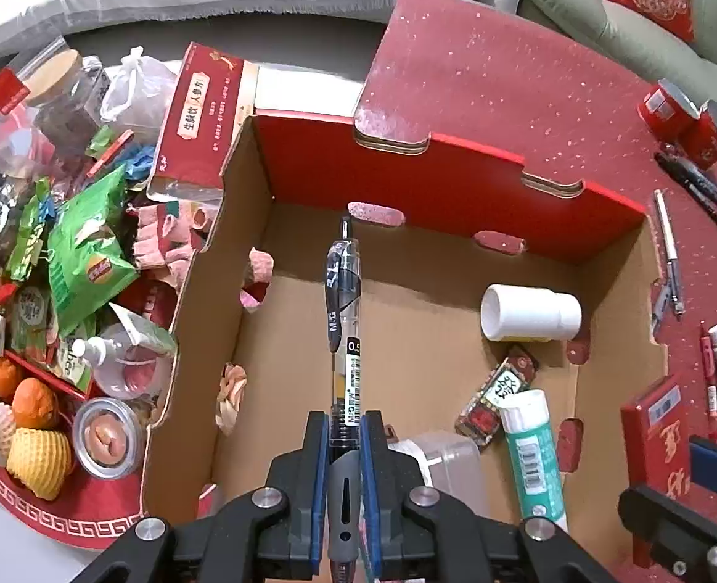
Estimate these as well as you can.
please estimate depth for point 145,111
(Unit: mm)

About 408 mm

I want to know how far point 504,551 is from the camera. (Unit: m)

About 0.061 m

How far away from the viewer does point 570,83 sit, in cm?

About 34.4 cm

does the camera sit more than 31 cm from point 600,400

No

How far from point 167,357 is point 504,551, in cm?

About 39.4 cm

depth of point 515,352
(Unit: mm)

About 230 mm

